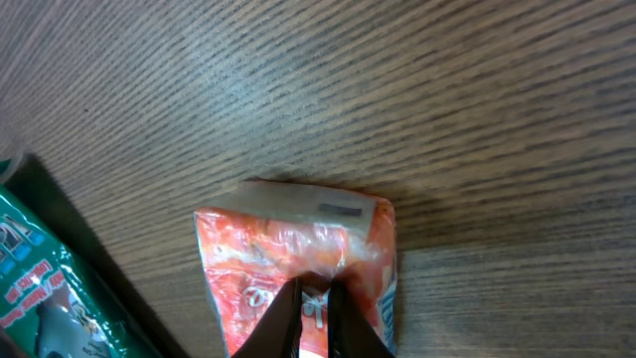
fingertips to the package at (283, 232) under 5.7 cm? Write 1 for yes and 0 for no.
1

